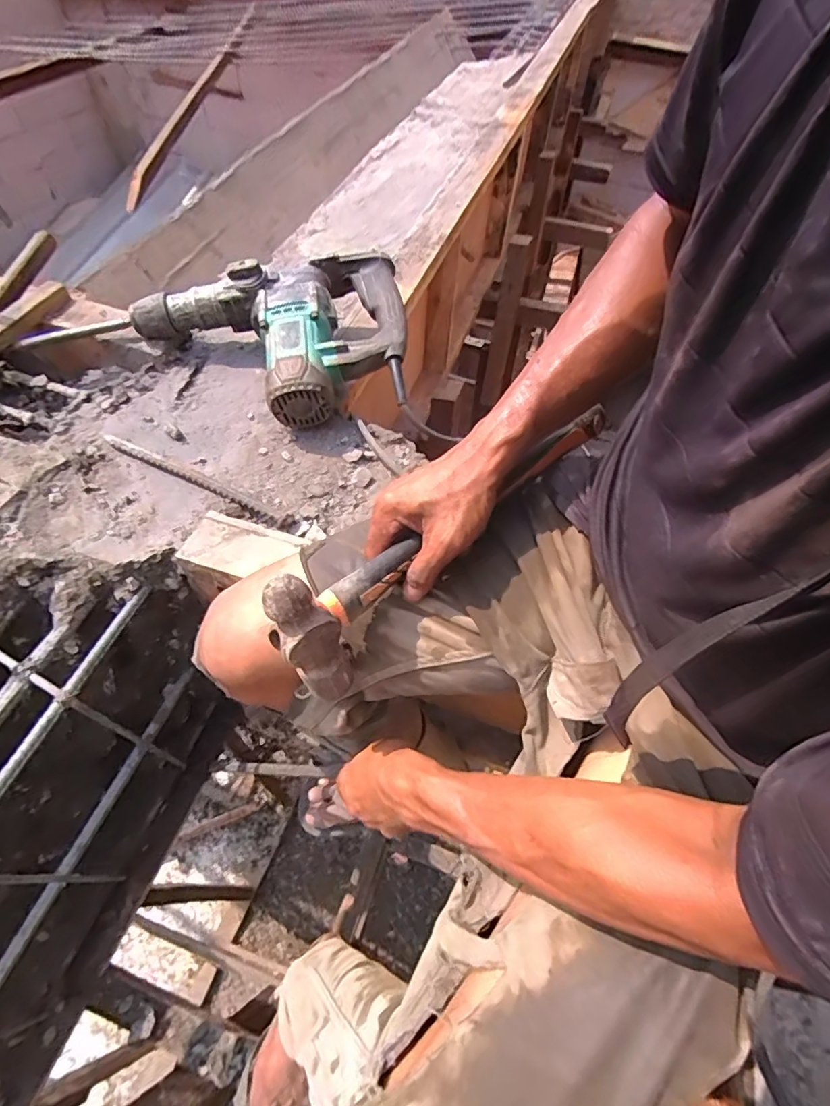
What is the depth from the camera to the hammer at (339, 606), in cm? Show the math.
Edges: (597, 406), (316, 695)
Real size across the line of sight ~ 33.4 cm
Size in pixels = sqrt((597 - 316)**2 + (695 - 406)**2) = 403 px
Focal length ~ 530 px
Depth = focal length * real size / size in pixels = 530 * 33.4 / 403 = 43.9 cm
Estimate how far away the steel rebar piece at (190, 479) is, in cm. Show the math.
Edges: (104, 435), (291, 525)
Real size across the line of sight ~ 24.7 cm
Size in pixels = sqrt((291 - 104)**2 + (525 - 435)**2) = 208 px
Depth = focal length * real size / size in pixels = 530 * 24.7 / 208 = 62.9 cm
